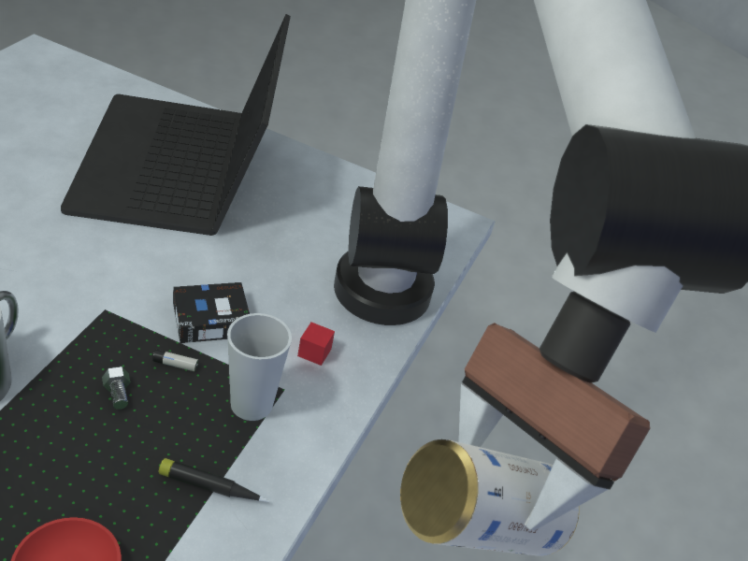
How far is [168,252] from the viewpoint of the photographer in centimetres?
116.1

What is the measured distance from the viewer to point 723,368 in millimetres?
2379

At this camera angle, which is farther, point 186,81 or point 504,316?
point 186,81

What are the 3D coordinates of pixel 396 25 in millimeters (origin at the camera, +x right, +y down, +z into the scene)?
(94, -1049, 3618)

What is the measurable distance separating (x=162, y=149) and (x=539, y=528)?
91.3cm

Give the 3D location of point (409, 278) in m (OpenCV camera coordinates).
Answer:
(0.046, -0.003, 1.120)

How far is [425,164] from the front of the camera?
101.9 centimetres

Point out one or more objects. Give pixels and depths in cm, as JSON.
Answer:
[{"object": "marker", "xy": [206, 481], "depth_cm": 89.1}, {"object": "cup", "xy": [252, 371], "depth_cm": 91.2}]

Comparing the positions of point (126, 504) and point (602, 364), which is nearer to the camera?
point (602, 364)

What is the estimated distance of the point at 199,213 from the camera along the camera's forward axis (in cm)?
121.1

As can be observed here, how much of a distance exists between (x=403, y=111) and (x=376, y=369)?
0.31 meters

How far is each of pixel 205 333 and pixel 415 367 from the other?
3.919 feet

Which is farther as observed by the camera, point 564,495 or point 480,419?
point 480,419

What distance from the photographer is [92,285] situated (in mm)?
1092

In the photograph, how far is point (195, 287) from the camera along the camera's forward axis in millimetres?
1079

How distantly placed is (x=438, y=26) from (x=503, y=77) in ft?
8.50

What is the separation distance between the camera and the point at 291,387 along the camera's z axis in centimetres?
102.3

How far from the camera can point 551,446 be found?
0.57m
